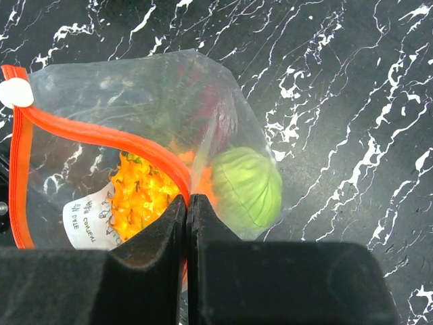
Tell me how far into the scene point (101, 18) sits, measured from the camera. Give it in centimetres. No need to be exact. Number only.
42
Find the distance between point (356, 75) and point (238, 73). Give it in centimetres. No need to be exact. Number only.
15
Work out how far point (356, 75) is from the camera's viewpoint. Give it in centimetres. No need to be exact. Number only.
38
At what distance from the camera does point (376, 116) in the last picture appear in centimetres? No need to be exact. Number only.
37
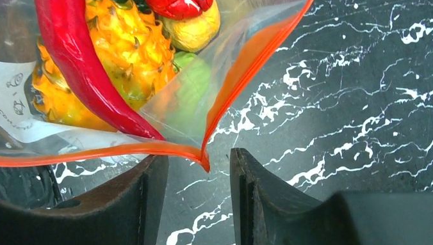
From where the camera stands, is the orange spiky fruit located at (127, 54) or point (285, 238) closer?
point (285, 238)
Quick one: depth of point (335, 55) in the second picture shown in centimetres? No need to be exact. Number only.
38
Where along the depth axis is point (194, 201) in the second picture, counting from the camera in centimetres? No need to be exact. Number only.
35
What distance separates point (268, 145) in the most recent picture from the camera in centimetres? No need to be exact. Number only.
36
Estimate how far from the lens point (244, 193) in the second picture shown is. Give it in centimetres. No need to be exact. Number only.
10
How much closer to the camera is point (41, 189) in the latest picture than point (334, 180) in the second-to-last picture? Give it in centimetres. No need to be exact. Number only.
5
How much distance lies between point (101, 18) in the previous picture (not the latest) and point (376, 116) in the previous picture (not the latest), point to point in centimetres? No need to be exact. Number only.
40
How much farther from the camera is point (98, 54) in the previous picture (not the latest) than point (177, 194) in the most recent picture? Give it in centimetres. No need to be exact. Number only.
7
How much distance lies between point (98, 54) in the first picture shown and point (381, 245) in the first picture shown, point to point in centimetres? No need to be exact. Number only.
46
